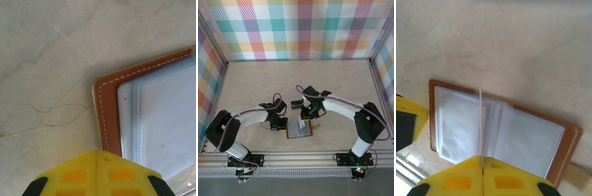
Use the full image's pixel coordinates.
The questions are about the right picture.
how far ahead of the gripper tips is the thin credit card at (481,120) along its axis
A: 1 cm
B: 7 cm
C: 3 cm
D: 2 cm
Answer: B
